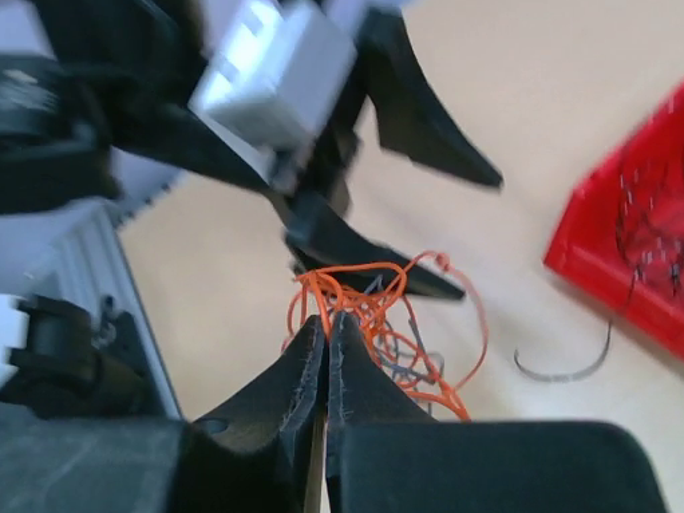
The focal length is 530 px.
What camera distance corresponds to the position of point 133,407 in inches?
19.44

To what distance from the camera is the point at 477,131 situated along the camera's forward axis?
0.519m

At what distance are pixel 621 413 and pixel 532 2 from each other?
44.7cm

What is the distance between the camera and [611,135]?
458mm

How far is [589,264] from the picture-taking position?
1.208 feet

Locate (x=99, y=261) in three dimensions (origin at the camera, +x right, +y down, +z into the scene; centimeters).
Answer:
(-29.4, 0.7, 64.4)

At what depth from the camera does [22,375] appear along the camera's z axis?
40.0cm

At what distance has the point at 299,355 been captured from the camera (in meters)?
0.107

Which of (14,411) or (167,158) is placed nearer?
(167,158)

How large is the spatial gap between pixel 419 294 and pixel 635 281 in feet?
0.549

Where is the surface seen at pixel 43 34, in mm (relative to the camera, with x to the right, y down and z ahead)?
(-126, -94, 223)

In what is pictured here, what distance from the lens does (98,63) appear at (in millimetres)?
242

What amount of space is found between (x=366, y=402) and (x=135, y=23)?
20.7 centimetres

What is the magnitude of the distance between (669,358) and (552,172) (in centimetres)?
18.4

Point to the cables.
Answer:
(390,322)

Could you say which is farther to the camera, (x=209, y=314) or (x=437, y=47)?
(x=437, y=47)

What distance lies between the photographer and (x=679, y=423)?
1.106ft

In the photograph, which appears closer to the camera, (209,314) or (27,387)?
(27,387)
